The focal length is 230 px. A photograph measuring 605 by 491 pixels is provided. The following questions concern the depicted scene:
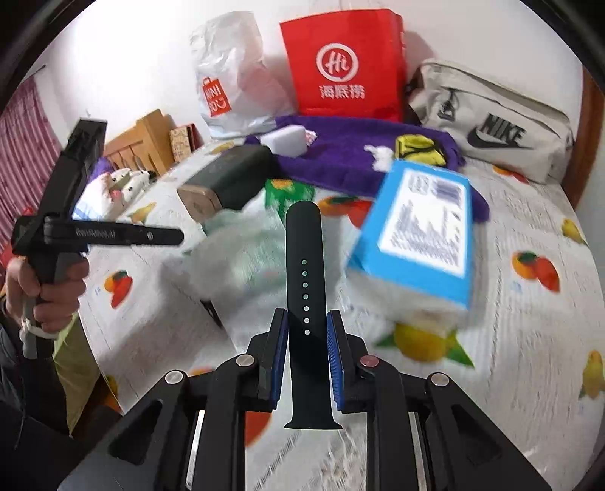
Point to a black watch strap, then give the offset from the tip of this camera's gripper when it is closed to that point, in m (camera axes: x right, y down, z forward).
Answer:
(303, 264), offset (-0.003, -0.032, -0.002)

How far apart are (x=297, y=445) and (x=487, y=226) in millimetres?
300

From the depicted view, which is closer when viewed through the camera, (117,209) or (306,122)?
(306,122)

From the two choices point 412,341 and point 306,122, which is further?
point 306,122

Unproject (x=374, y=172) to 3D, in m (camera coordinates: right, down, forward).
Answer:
(0.079, -0.100, 0.257)

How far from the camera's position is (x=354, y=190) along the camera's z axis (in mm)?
282

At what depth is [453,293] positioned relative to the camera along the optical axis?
0.125m

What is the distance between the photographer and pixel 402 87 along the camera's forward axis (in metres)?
0.343

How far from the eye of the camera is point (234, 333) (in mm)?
189

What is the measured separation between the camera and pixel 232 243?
19.7 cm

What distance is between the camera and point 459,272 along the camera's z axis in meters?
0.132

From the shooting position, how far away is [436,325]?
15.0 cm

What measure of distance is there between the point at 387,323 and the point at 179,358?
0.620ft

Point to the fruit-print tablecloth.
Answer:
(511,340)

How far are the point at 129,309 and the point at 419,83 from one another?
2.061ft

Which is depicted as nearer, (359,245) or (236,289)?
(359,245)

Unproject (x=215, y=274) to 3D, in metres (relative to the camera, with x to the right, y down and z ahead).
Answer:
(-0.080, 0.016, 0.190)

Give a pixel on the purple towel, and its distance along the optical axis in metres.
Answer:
[348,151], 0.367 metres

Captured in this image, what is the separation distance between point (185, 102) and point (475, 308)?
1.049 m

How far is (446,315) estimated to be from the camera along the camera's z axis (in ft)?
0.446

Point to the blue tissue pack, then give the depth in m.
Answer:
(420, 230), 0.157 m
